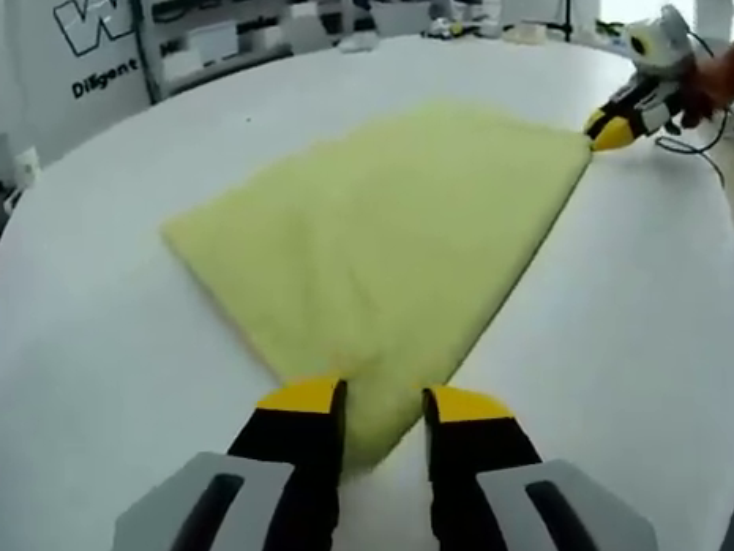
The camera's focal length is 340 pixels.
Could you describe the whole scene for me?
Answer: A pale yellow piece of fabric lies on a white table, with the two yellow-tipped jaws of a gripper at its near corner. At the upper right, another yellow-and-black gripper is at the far corner of the fabric. Behind the table there are cluttered shelves and a pale panel with the word "Diligent" on it.
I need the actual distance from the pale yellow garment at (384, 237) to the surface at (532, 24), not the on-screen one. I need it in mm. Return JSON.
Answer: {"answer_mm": 1999}
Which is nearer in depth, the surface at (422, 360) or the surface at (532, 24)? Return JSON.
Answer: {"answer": "surface at (422, 360)"}
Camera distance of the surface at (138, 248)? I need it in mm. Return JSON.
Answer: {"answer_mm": 229}
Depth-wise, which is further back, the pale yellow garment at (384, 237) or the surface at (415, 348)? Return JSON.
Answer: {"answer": "pale yellow garment at (384, 237)"}
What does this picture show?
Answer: It shows two yellow-tipped grippers at opposite corners of a pale yellow cloth on a white table.
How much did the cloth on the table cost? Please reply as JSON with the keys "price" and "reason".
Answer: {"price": null, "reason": "The photo shows no price, so I can't tell what the cloth cost."}
